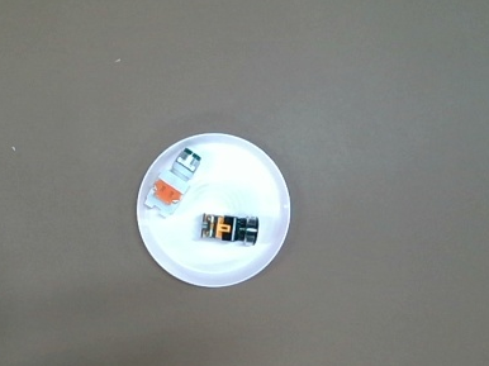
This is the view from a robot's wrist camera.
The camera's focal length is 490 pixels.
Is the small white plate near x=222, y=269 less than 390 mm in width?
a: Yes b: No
a
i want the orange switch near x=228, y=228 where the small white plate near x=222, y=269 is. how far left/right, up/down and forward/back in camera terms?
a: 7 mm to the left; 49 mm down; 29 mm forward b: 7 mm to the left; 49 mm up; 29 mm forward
a
